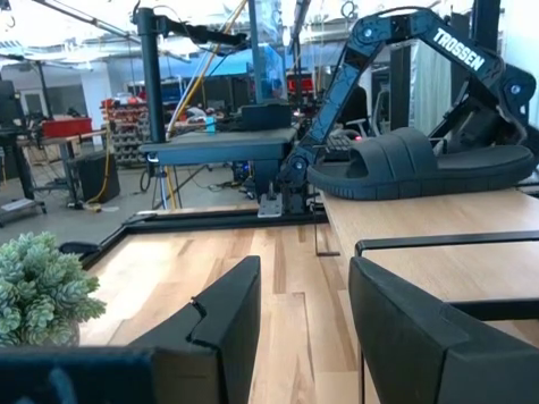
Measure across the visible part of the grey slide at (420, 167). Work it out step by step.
True span ≈ 8.1 cm
Opposite edges: (418, 130), (423, 195)
Span in pixels = √((423 − 418)² + (195 − 130)²) = 65 px
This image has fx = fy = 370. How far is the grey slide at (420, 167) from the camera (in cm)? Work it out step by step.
Distance from the camera = focal length × true span / span in pixels = 370 × 8.1 / 65 = 46.1 cm
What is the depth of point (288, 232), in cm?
65.3
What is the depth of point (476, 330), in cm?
6.3
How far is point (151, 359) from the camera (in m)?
0.035
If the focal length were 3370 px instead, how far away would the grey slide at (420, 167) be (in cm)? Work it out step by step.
Distance from the camera = focal length × true span / span in pixels = 3370 × 8.1 / 65 = 420.0 cm
